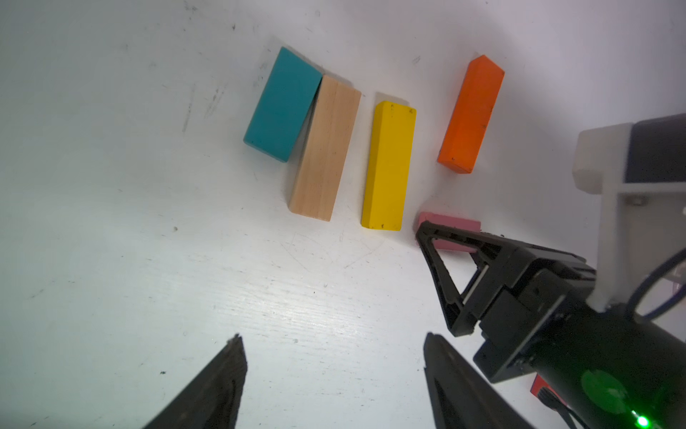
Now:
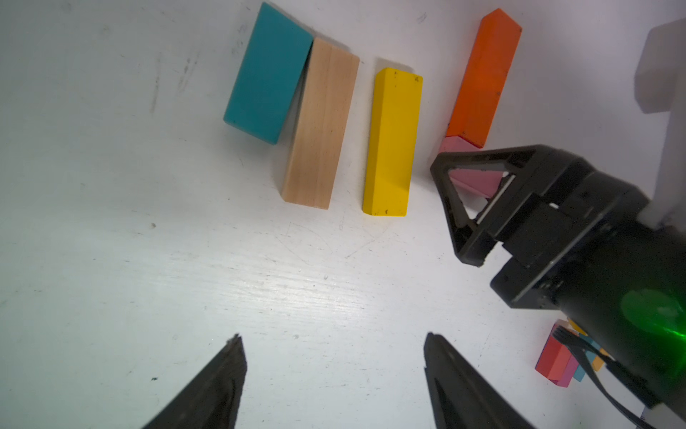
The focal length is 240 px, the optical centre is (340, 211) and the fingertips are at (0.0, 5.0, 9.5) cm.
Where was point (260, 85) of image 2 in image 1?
[276, 113]
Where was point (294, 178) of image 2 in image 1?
[301, 193]
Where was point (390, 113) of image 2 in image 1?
[387, 139]
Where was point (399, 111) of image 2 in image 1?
[395, 137]
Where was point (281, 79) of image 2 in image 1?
[293, 108]
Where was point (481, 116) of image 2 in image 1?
[469, 145]
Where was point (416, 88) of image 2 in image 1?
[410, 119]
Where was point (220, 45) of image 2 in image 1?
[244, 78]
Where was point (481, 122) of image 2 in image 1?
[469, 150]
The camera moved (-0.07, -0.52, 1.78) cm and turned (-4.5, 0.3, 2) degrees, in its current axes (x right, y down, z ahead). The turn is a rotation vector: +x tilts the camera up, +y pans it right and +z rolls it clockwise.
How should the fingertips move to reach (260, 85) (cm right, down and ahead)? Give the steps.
Same point in image 1: (276, 113)
Lens distortion: small
Corrected for the turn = (276, 113) rotated by (4.5, -0.3, -2) degrees = (268, 93)
Parallax in x = 268 - 260 = 8 px, too small to triangulate
Depth ≈ 12.9 cm
Right of the camera ≈ -4.3 cm
Down from the camera ≈ -6.3 cm
From the fingertips = (right, down, depth) - fingertips = (-4.3, -6.3, 12.9) - (0.0, 5.0, 9.5) = (-4.3, -11.3, 3.4) cm
Would the fingertips close on that exact spot? no
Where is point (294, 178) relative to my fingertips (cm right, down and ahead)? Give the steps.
Same point in image 1: (301, 193)
Lens distortion: small
Corrected for the turn = (301, 193) rotated by (4.5, -0.3, -2) degrees = (298, 175)
Parallax in x = 298 - 294 = 4 px, too small to triangulate
Depth ≈ 14.6 cm
Right of the camera = (x - centre x) * depth / focal length = (294 - 340) * 14.6 / 240 = -2.8 cm
Down from the camera = (y - centre y) * depth / focal length = (178 - 211) * 14.6 / 240 = -2.0 cm
From the fingertips = (right, down, depth) - fingertips = (-2.8, -2.0, 14.6) - (0.0, 5.0, 9.5) = (-2.8, -7.0, 5.1) cm
Would the fingertips close on that exact spot? no
